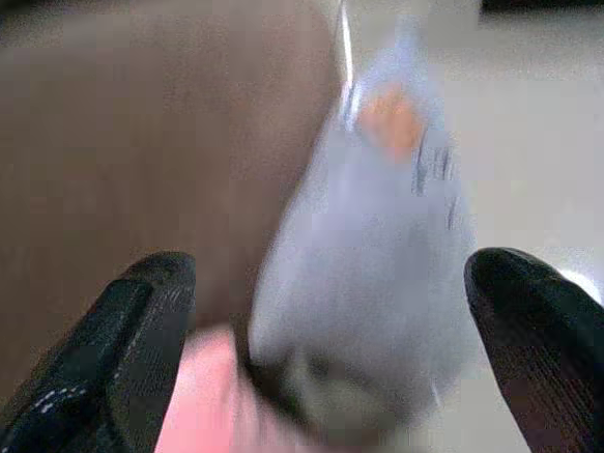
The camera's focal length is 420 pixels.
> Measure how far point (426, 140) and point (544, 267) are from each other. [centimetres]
Estimated: 26.6 cm.
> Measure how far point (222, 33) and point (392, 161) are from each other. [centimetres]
Estimated: 23.7 cm.
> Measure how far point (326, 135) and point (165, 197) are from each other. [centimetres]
Estimated: 13.6 cm.
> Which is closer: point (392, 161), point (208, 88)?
The closer one is point (392, 161).
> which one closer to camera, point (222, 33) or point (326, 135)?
point (326, 135)
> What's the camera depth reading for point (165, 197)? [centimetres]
It's about 31.2 cm away.
